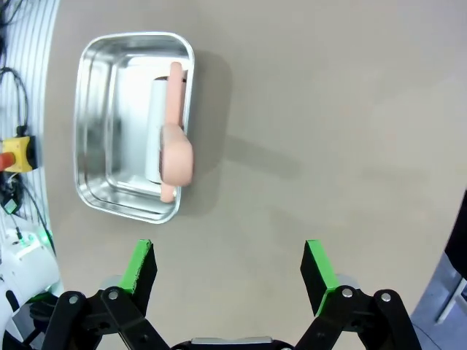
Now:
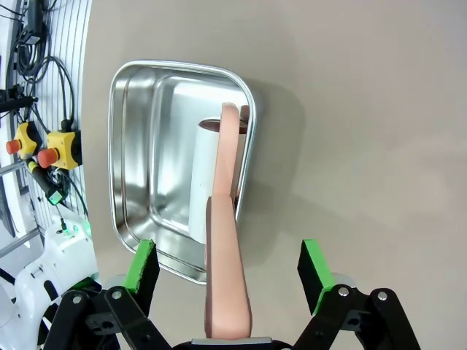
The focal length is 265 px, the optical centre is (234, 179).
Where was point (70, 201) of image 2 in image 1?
[24, 211]
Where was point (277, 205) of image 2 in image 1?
[217, 148]
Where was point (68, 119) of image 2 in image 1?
[22, 125]
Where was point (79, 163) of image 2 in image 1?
[34, 167]
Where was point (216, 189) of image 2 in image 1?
[167, 120]
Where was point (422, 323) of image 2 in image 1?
[373, 249]
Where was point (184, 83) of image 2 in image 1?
[136, 58]
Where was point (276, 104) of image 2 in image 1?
[209, 66]
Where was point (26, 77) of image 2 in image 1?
out of view
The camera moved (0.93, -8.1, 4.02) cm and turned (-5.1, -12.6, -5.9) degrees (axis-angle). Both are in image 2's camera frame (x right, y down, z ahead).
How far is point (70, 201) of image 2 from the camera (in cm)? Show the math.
In image 1: (24, 211)
Lens distortion: too large to triangulate
Estimated depth ≈ 61.9 cm
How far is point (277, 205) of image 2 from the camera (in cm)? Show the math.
In image 1: (217, 148)
Lens distortion: small
Corrected for the turn = (217, 148) rotated by (5.1, 12.6, 5.9) degrees = (280, 125)
Parallax in y = 125 - 205 = -80 px
Pixels from centre = 125 - 179 = -54 px
Depth = (focal length × move down - pixels from centre × move ahead) / parallax = (265 × (-8.1) - (-54) × 4.02) / (-80) = (-2146.5 - (-217.08)) / (-80) = -1929.42 / (-80) = 24.1 cm
